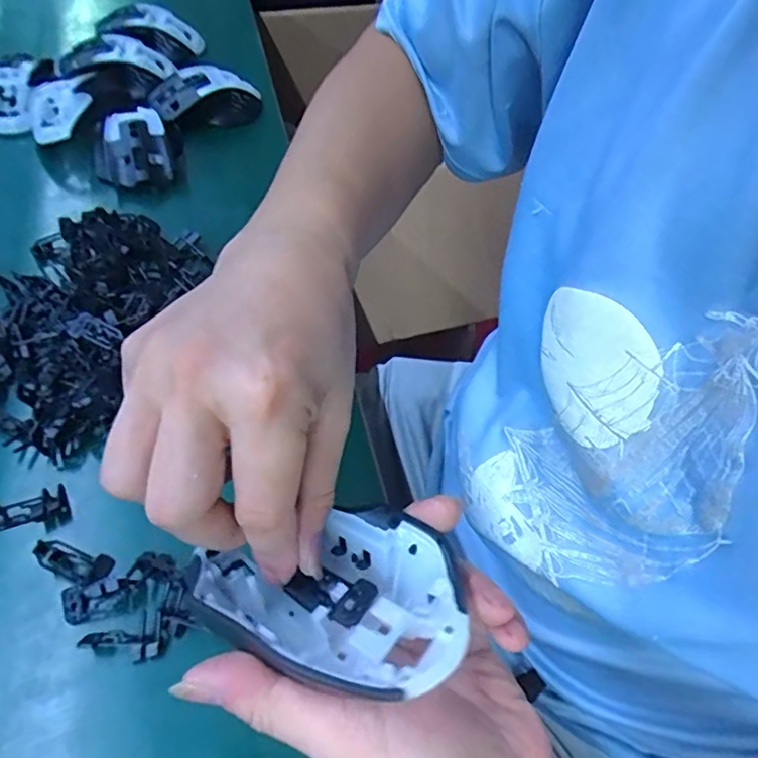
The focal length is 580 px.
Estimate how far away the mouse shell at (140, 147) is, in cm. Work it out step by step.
Endpoints: (137, 106), (137, 187)
Physical size ≈ 7.7 cm
Size in the image = 187 − 106 = 81 px
Distance from the camera = focal length × physical size / size in the image = 580 × 7.7 / 81 = 55.1 cm
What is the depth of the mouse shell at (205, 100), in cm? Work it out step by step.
Endpoints: (147, 98), (261, 95)
Physical size ≈ 12.0 cm
Size in the image = √((261 − 147)² + (98 − 95)²) = 114 px
Distance from the camera = focal length × physical size / size in the image = 580 × 12.0 / 114 = 61.1 cm
